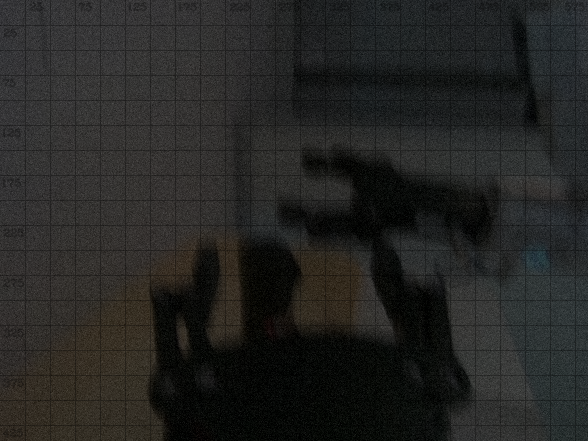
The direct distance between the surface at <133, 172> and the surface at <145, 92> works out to 0.113 meters.
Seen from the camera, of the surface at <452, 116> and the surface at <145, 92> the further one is the surface at <452, 116>.
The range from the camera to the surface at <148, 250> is 0.553 meters.
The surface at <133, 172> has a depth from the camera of 0.499 meters.
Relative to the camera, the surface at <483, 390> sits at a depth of 0.473 meters.
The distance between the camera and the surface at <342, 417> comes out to 0.102 meters.
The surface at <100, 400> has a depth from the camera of 0.382 meters.
